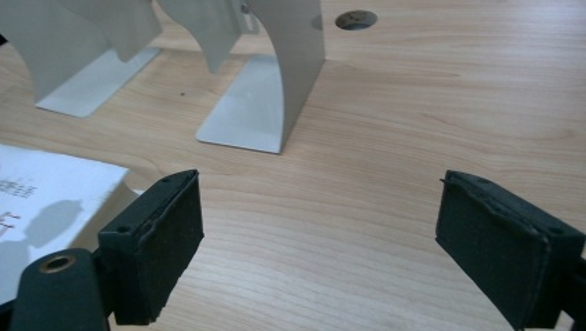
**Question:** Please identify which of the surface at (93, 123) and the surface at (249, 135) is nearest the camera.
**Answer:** The surface at (249, 135).

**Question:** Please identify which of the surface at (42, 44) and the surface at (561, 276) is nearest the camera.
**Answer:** The surface at (561, 276).

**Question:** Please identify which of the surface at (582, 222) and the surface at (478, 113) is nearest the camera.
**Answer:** The surface at (582, 222).

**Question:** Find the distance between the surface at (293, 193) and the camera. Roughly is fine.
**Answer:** Roughly 0.22 m.

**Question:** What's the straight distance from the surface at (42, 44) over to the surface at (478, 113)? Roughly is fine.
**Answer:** Roughly 0.45 m.

